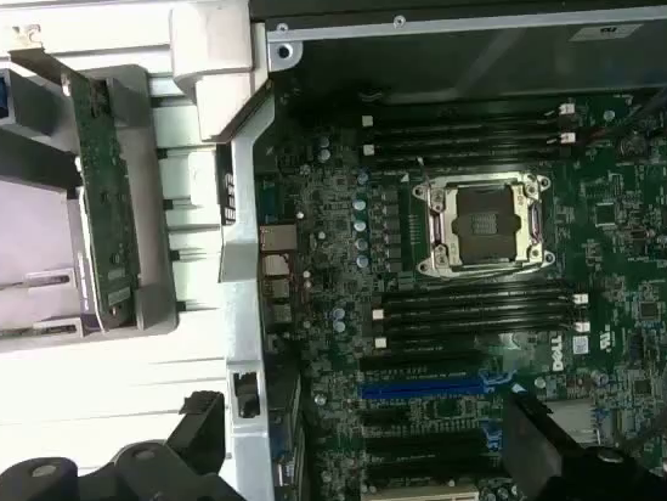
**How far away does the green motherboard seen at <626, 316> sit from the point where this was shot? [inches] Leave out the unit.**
14.3

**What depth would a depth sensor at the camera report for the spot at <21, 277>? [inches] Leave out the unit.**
14.1

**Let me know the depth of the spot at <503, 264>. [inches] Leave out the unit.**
14.1

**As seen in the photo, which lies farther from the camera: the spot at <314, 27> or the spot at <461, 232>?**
spot at <461, 232>

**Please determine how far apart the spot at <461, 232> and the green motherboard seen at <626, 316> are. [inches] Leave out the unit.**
5.7

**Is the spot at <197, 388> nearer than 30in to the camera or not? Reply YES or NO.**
YES

